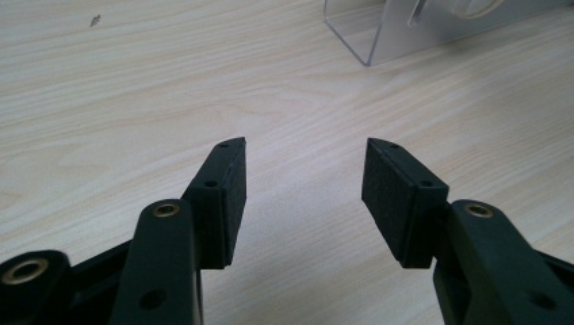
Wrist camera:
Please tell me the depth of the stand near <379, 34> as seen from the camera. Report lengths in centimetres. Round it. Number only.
19
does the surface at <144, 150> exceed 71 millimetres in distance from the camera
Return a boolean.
True
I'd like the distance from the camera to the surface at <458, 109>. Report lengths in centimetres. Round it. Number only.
19
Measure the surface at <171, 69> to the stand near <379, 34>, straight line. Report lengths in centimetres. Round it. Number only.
14
